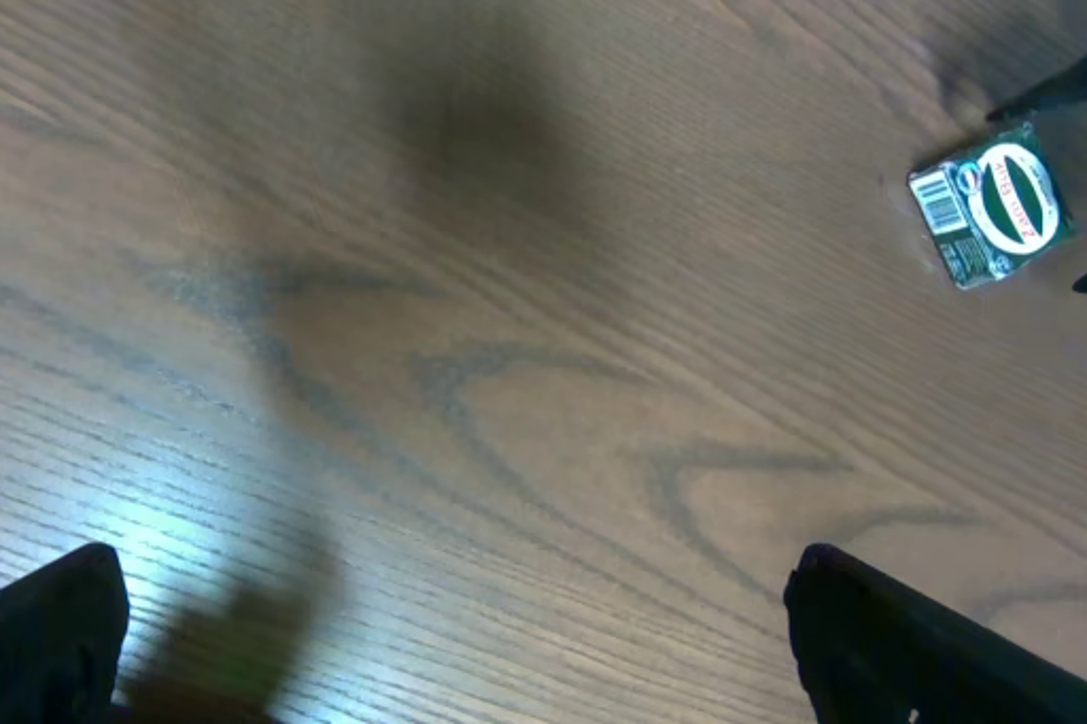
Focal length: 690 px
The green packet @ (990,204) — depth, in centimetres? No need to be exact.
Around 33 centimetres.

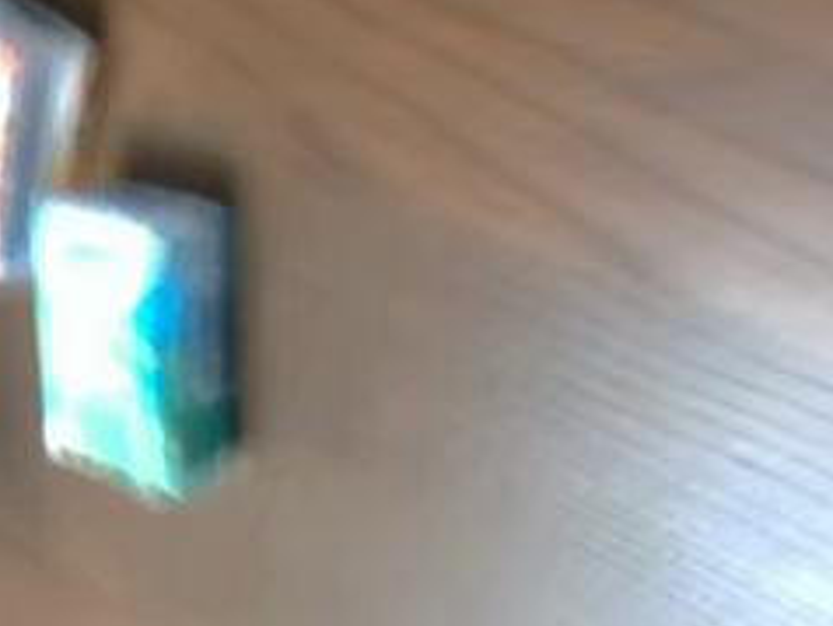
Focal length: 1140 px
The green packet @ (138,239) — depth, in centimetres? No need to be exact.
Around 28 centimetres.

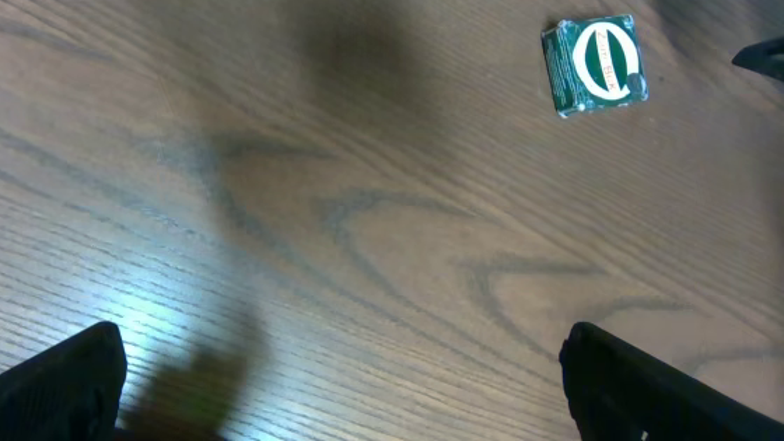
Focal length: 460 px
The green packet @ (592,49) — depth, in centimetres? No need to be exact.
Around 32 centimetres.

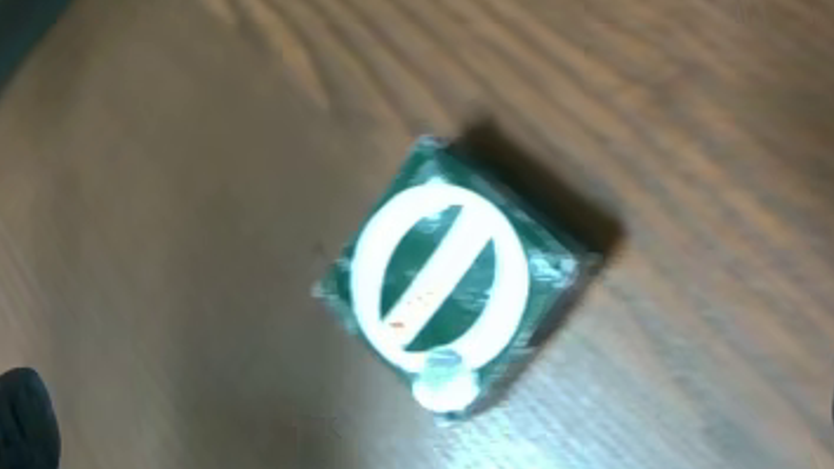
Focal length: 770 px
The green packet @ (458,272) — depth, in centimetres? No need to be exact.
Around 22 centimetres.

